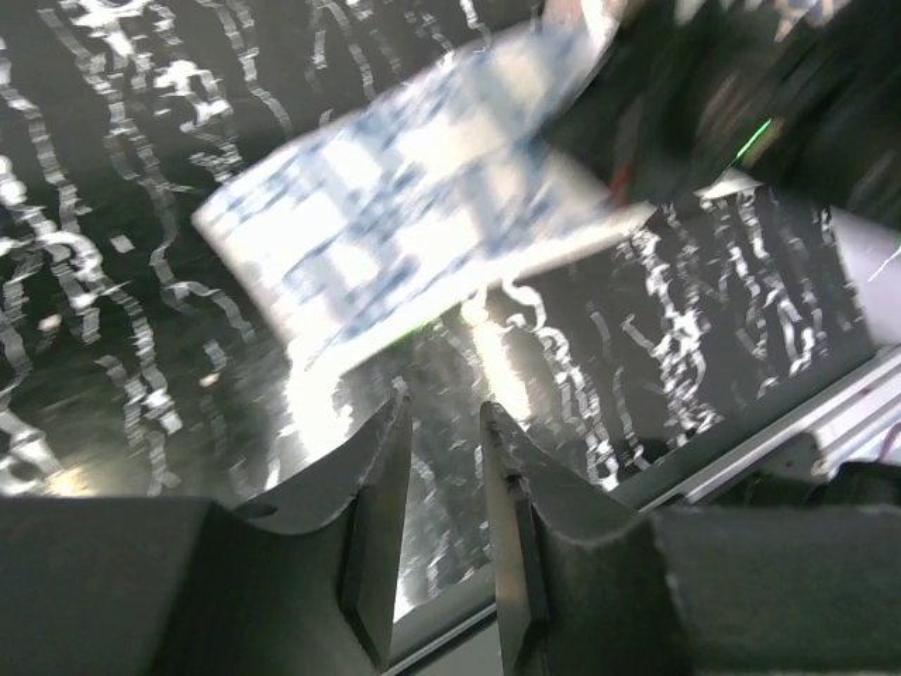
[request] how far is the hand from the blue-and-white towel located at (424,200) at the finger tips
Roughly is fine. Say it as you would aloud.
[reply] twenty centimetres
